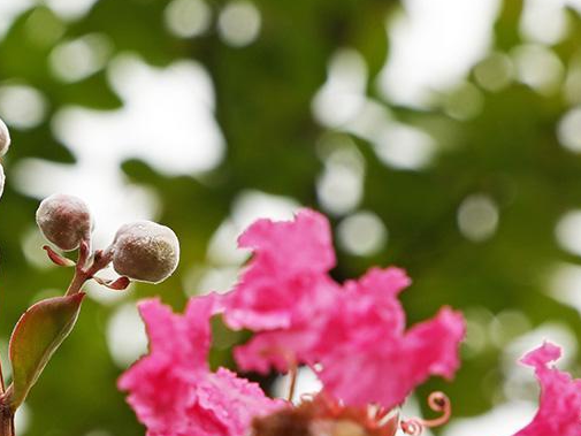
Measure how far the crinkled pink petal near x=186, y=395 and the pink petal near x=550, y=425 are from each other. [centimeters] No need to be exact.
approx. 5 centimeters
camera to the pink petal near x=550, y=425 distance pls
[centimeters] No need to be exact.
approx. 23 centimeters
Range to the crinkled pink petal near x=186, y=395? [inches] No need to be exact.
approx. 8 inches
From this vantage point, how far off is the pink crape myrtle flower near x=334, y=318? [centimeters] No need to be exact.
approx. 20 centimeters
